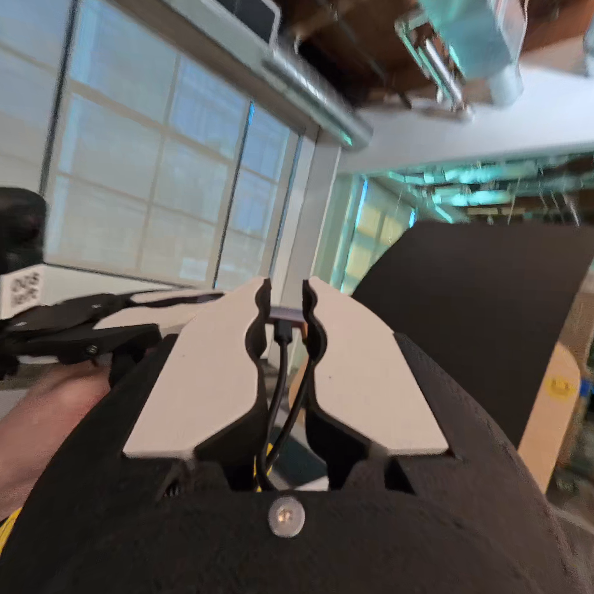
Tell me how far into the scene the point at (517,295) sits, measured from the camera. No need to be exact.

~42 centimetres.

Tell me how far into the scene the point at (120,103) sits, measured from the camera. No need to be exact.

~253 centimetres.

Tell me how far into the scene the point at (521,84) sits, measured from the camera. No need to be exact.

~239 centimetres.

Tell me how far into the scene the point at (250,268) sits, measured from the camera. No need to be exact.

~368 centimetres.

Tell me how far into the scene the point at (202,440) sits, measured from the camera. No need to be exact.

~7 centimetres.

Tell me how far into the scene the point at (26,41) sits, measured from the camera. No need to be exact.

~210 centimetres.

